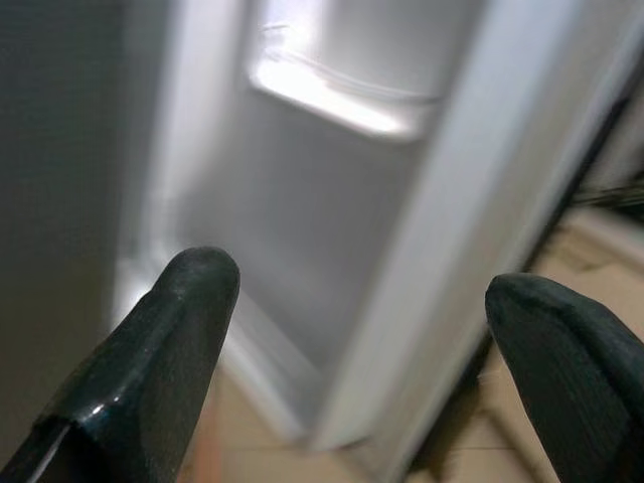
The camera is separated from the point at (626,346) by 6.5 cm.
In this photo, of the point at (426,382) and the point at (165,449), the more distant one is the point at (426,382).
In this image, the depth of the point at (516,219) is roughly 23.6 cm.
